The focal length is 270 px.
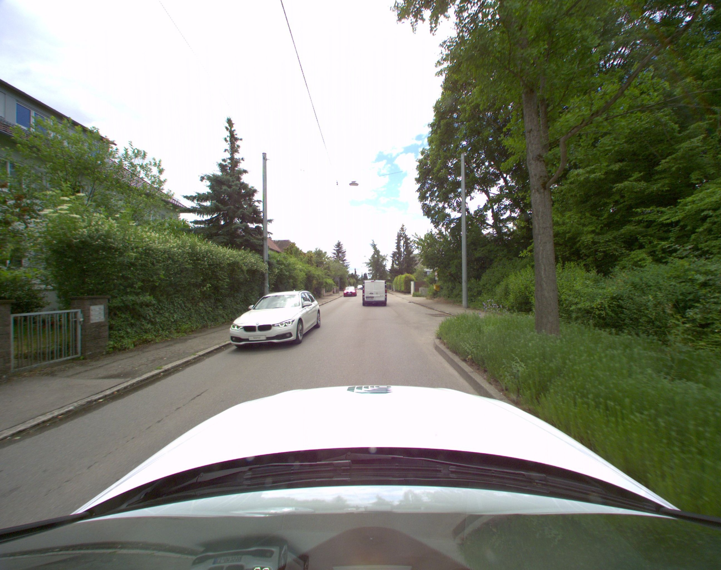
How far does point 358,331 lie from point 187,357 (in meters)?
4.76

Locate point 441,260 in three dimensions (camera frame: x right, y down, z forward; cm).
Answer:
(621, -185, 2211)

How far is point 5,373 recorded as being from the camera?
4.52 meters

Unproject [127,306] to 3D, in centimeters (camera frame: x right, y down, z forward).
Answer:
(-615, 59, 697)

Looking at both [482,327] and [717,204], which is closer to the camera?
[482,327]

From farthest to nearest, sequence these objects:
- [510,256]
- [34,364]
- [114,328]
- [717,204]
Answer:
[510,256], [717,204], [114,328], [34,364]

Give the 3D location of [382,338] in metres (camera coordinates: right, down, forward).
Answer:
(0.47, 1.54, 7.73)

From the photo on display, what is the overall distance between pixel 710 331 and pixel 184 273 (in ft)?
42.8

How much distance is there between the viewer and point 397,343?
6949mm

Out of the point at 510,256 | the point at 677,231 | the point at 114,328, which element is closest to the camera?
the point at 114,328

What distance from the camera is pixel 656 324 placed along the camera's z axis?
578 cm

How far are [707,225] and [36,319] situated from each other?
15983 millimetres

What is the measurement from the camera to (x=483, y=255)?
17361mm

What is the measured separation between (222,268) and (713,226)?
1553 centimetres

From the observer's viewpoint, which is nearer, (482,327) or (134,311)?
(482,327)

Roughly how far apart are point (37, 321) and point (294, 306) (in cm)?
524

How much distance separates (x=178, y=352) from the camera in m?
6.74

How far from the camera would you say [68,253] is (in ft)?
20.1

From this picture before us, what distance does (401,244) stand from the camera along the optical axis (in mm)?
66602

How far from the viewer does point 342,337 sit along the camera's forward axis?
7.96m

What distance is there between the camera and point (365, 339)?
761 centimetres

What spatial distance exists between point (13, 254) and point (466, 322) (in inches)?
334
